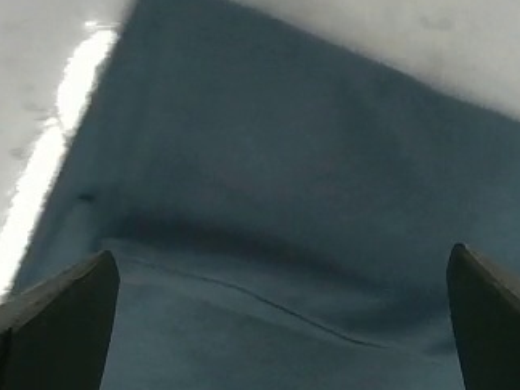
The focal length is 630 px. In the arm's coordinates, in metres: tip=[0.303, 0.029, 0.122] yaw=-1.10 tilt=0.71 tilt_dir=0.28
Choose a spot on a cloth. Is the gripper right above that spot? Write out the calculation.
Cloth: at (280, 186)
Spot straight below the gripper: (239, 184)
Offset right in the image ~ 0.017 m
Offset up in the image ~ -0.002 m
Image right, in the arm's axes = (cos(yaw), sin(yaw)) = (cos(-1.10), sin(-1.10)) = (0.454, -0.891)
Image up, in the arm's axes = (-sin(yaw), cos(yaw)) = (0.891, 0.454)
Move = offset right * image right + offset up * image up = 0.017 * (0.454, -0.891) + (-0.002) * (0.891, 0.454) = (0.006, -0.016) m
Goal = tip + move = (0.303, 0.029) + (0.006, -0.016) = (0.309, 0.013) m
Length of the move = sqrt(0.006**2 + (-0.016)**2) = 0.017 m
Lined up (within 0.02 m)? 0.017 < 0.02, so yes
